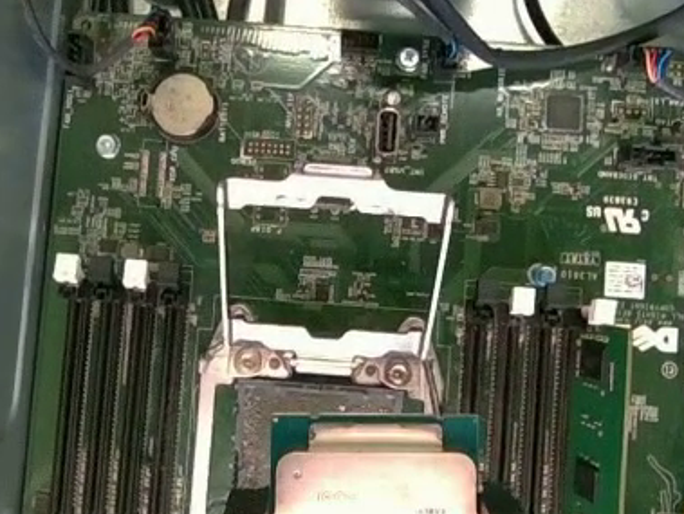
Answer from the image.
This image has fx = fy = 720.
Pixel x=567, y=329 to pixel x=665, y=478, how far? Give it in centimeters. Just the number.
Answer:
6
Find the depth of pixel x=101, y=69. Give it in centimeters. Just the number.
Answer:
21
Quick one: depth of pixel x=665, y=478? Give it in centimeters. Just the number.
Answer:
23
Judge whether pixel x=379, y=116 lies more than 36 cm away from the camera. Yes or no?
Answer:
no
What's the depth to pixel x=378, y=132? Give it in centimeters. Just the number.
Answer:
22
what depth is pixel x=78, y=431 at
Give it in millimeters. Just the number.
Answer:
223
